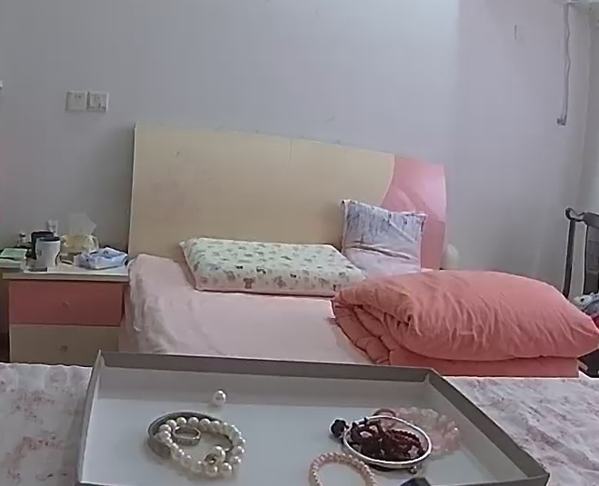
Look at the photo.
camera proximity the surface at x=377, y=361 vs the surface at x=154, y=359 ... surface at x=154, y=359
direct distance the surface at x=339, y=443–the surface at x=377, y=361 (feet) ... 3.6
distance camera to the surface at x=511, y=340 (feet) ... 4.7
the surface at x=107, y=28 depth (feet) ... 7.1
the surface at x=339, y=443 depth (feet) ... 1.4
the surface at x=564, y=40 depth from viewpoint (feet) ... 9.9
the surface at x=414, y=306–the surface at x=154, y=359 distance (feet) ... 3.4
